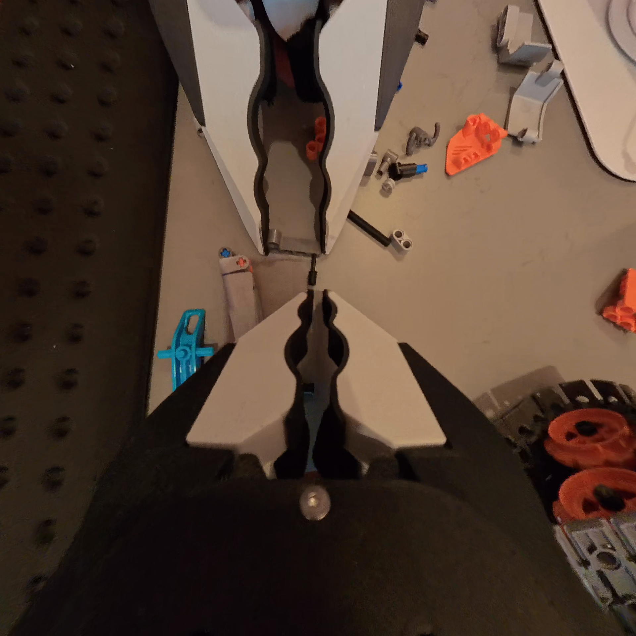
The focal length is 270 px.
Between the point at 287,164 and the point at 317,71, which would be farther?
the point at 287,164

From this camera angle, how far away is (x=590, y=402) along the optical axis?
14.5 cm

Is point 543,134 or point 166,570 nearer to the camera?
point 166,570

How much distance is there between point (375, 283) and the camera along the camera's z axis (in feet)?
0.539

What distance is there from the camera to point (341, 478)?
146mm

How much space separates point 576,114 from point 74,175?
1.061ft

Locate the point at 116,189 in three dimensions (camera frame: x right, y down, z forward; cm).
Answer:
(-10.7, -6.8, 14.2)

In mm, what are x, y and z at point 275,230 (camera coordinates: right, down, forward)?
(-24, -50, 152)

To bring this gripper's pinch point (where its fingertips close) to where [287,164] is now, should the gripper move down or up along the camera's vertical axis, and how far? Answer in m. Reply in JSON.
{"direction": "up", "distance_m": 0.084}

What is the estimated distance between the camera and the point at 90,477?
121 millimetres

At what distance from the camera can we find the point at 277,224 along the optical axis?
166 millimetres

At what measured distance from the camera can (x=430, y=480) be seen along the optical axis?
5.7cm

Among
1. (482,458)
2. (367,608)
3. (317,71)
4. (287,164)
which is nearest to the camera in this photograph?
(367,608)

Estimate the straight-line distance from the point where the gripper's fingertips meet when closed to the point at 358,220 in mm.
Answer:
53

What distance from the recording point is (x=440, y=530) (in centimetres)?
4.6

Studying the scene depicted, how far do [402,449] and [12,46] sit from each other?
0.277 metres

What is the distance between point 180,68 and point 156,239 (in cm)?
8.2

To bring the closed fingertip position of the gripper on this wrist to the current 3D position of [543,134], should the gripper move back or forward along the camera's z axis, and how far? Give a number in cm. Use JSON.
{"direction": "forward", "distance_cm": 3.3}

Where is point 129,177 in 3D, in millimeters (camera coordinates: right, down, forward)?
(-102, -76, 145)

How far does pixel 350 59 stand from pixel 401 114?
9.8cm

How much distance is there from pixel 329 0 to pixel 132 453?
167 mm

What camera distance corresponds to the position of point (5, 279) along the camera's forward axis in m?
0.131

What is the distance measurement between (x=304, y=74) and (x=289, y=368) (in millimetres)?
133

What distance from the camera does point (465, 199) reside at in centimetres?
17.6

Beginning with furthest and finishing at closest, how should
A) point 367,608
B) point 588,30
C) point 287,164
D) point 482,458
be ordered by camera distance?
point 588,30
point 287,164
point 482,458
point 367,608

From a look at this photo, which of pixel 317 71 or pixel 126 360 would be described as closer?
pixel 317 71

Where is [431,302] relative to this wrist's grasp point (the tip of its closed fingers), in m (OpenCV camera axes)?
(0.070, 0.005, 0.012)
